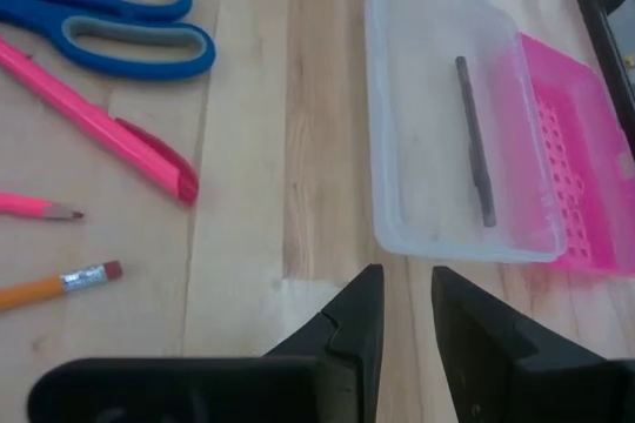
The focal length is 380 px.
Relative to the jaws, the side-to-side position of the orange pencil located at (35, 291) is 5.5 inches to the left.
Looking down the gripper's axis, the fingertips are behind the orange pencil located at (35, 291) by 1.1 inches.
